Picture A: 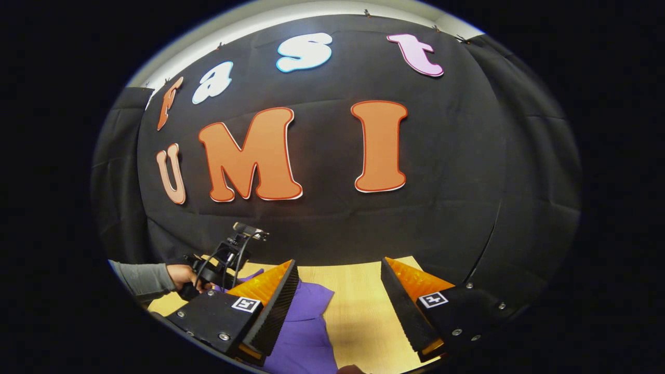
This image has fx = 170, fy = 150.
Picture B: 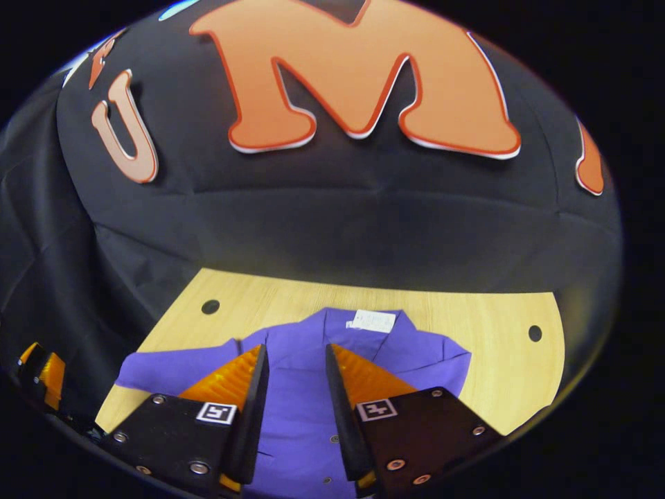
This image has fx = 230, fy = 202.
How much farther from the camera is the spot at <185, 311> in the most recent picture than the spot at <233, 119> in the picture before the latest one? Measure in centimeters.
6.8 centimeters
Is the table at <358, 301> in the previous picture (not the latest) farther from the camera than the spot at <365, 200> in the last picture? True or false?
true
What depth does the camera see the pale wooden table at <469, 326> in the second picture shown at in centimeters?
40.4 centimeters
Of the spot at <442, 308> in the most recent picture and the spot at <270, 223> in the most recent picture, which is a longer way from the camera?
the spot at <442, 308> in the most recent picture
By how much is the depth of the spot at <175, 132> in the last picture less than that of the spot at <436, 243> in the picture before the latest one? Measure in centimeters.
34.7 centimeters
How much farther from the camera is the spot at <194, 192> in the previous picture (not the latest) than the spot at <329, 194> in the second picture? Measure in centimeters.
18.1 centimeters
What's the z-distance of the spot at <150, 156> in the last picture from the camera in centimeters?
26.9 centimeters
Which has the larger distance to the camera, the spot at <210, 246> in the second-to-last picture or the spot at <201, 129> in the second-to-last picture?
the spot at <210, 246> in the second-to-last picture
